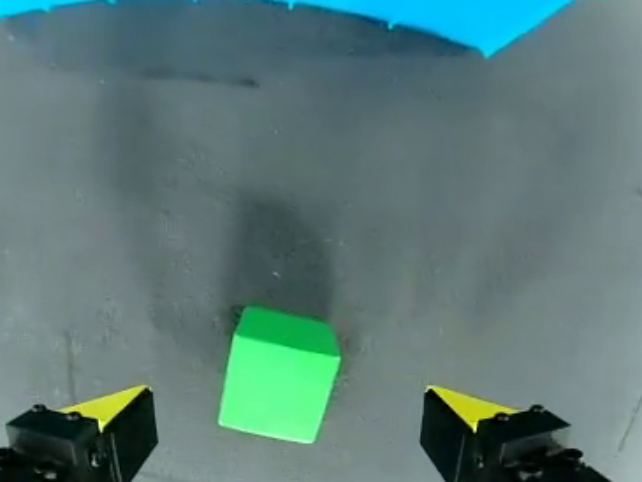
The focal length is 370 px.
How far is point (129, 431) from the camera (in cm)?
8.2
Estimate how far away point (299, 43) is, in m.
0.105
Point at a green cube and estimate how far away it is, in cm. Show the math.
Location: (278, 373)
Opposite edges: (227, 364), (333, 388)
Apparent size = √((333 - 227)² + (388 - 364)²) = 109 px
Physical size ≈ 2.8 cm
Distance = focal length · physical size / apparent size = 370 · 2.8 / 109 = 9.5 cm
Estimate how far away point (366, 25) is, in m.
0.104
